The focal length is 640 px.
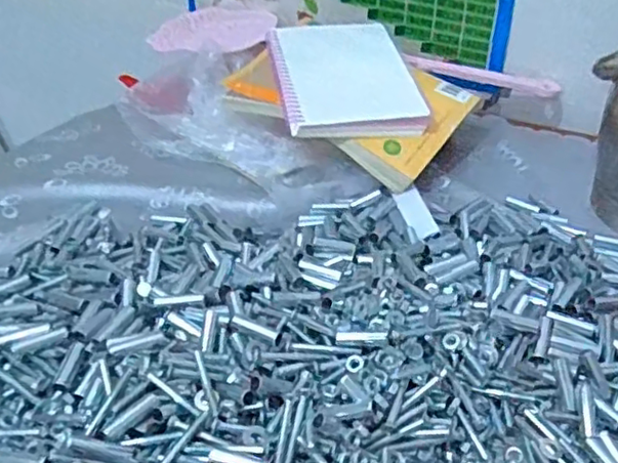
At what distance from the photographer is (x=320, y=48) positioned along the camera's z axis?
0.762 metres

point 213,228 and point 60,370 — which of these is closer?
point 60,370

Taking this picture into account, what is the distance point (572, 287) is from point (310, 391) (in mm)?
238

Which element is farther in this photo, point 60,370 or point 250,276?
point 250,276

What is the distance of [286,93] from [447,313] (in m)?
0.335

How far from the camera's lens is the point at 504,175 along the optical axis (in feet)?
2.347

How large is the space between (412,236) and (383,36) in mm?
300

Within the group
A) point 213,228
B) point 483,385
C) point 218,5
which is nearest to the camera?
point 483,385

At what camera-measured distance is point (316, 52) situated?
2.476 ft

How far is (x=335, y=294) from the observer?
1.689 feet

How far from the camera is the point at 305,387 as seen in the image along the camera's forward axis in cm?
44.7

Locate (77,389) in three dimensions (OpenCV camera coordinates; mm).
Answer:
(-163, 114, 478)

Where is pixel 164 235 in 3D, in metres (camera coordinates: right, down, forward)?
(-0.136, 0.005, 0.641)

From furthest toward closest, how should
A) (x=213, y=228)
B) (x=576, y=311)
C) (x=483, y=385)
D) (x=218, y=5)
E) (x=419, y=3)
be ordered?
(x=218, y=5)
(x=419, y=3)
(x=213, y=228)
(x=576, y=311)
(x=483, y=385)

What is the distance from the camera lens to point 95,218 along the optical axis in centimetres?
69.0

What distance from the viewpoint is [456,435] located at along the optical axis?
0.426 m

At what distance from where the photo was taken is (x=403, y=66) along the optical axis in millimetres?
726

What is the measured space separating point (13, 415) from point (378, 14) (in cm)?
63.5

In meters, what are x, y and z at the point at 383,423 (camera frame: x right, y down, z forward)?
(0.050, 0.130, 0.422)

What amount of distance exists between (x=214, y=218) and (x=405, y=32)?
0.373 m

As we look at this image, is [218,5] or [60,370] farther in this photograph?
[218,5]

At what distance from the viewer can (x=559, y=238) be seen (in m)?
0.583

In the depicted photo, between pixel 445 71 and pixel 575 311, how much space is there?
1.402 ft
